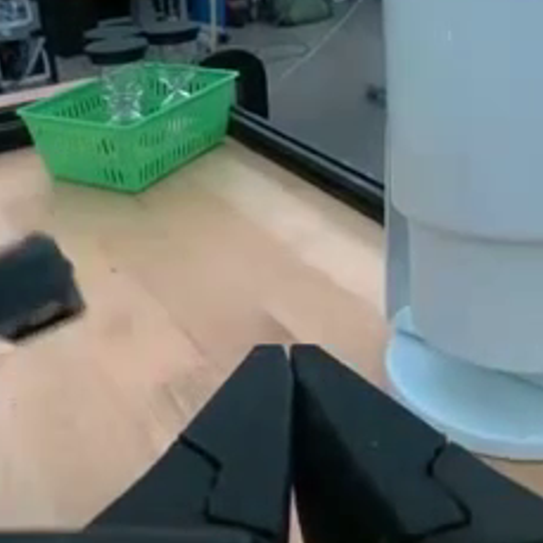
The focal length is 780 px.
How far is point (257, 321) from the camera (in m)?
0.410
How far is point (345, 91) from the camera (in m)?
3.377
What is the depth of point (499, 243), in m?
0.266
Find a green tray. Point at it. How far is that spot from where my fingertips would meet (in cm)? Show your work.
Where the fingertips would meet: pixel (286, 381), depth ≈ 10.9 cm
Green tray: pixel (107, 155), depth ≈ 56.4 cm
Ahead = object depth − fingertip depth = 56.4 − 10.9 = 45.5 cm
Right of the fingertips ≈ -8.5 cm
Down from the fingertips ≈ -8.6 cm
Total distance = √(ahead² + right² + down²) = √(45.5² + (-8.5)² + (-8.6)²) = 47.1 cm
